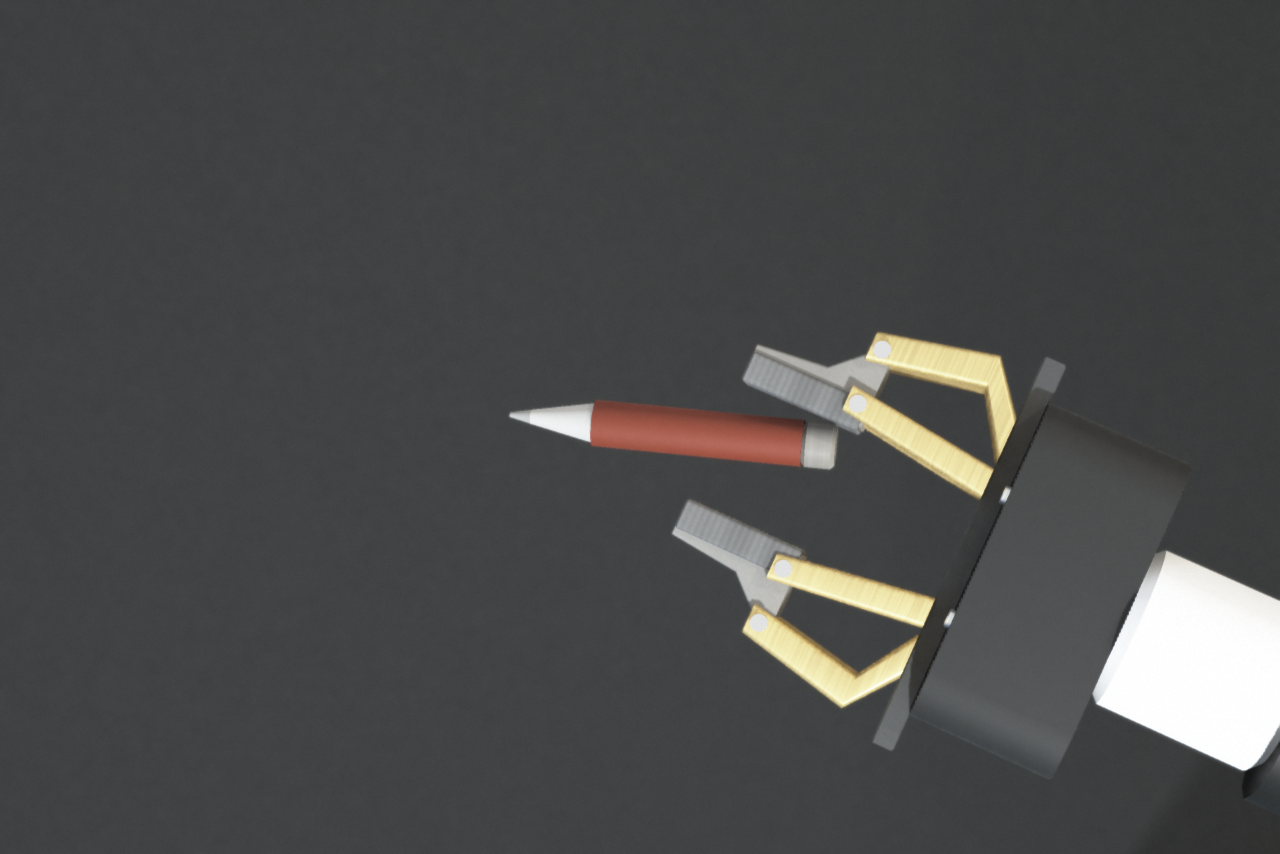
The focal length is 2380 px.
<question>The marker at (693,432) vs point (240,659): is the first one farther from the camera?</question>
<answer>No</answer>
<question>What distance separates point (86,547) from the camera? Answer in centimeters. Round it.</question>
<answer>173 cm</answer>
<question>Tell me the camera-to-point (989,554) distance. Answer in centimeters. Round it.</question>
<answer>59 cm</answer>
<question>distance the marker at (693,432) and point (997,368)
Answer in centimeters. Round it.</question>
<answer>8 cm</answer>
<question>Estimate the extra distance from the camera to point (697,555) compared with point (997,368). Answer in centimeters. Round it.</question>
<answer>113 cm</answer>
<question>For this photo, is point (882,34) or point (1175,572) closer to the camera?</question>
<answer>Point (1175,572)</answer>
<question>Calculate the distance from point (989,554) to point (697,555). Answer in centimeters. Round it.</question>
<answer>114 cm</answer>
